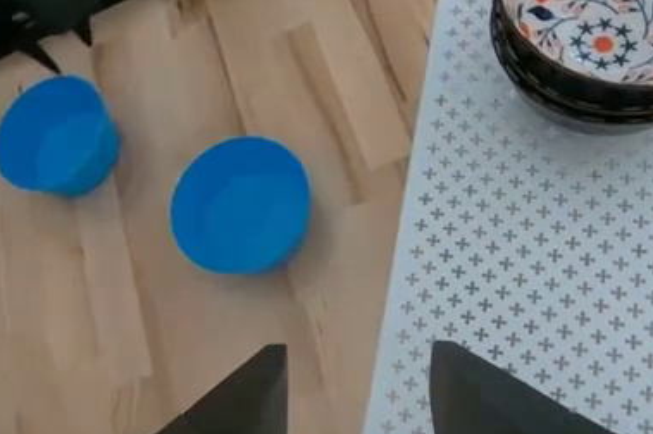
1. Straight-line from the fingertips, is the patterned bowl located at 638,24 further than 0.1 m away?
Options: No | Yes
Yes
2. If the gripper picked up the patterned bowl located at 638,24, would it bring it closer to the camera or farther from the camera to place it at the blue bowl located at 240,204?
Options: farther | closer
farther
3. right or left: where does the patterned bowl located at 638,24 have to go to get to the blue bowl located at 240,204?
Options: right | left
left
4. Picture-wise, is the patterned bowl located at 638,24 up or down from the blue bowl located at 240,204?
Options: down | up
up
